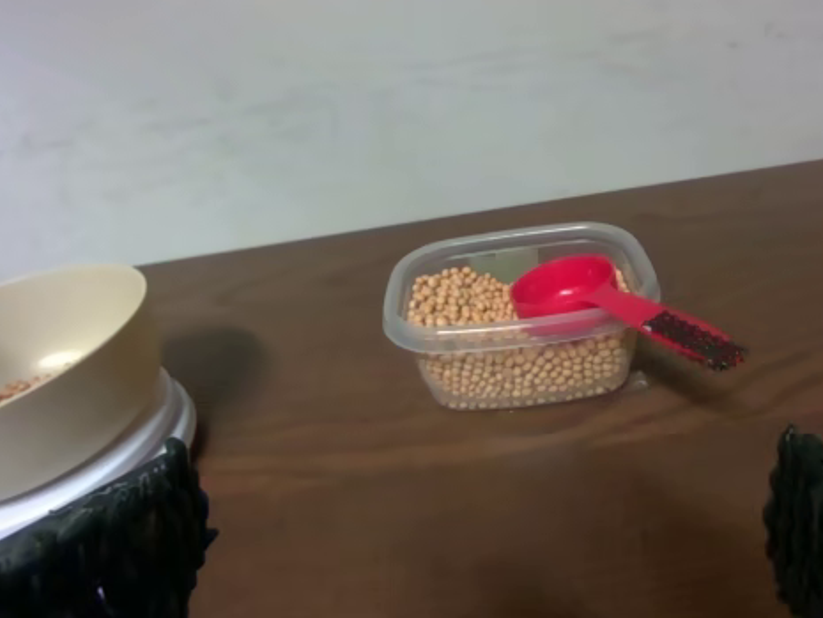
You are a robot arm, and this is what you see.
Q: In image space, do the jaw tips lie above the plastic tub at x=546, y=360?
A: Nope.
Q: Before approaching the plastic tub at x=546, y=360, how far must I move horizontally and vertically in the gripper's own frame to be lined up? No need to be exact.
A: Right by 4cm, down by 9cm.
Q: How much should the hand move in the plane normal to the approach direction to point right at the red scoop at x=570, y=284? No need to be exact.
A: Right by 6cm, down by 7cm.
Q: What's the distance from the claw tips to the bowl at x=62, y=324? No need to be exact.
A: Roughly 40cm.
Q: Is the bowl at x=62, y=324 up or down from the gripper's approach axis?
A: Down.
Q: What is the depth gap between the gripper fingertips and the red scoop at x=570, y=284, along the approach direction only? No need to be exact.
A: Roughly 25cm.
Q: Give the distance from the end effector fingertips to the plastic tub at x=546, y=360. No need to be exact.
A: Roughly 23cm.
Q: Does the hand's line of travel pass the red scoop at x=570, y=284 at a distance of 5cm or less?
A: Nope.
